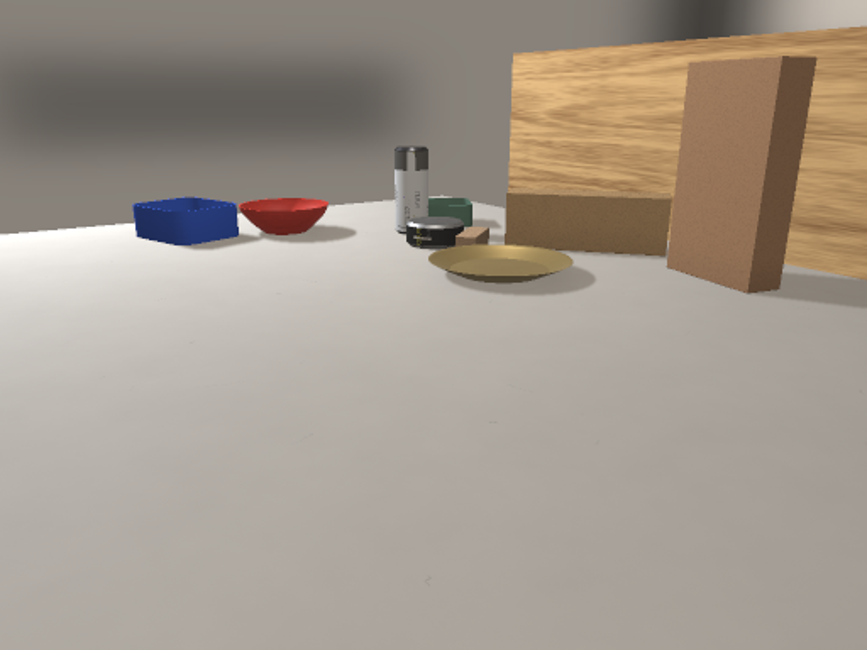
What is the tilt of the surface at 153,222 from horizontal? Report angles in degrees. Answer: 90
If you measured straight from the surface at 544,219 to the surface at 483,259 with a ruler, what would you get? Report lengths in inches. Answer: 5.2
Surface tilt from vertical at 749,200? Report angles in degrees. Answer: 0
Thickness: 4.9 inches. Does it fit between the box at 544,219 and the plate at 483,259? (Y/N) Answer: N
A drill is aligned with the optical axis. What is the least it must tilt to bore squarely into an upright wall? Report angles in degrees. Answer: 18
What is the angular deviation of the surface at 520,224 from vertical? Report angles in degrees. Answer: 0
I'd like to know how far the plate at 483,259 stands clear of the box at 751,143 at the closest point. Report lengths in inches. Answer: 5.1
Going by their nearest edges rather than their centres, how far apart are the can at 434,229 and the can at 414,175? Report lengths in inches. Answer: 1.3
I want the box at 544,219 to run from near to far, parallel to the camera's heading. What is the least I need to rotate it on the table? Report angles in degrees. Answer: 74
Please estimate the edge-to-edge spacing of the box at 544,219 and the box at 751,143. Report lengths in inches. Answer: 2.1
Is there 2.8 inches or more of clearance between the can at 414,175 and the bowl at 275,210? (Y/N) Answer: Y
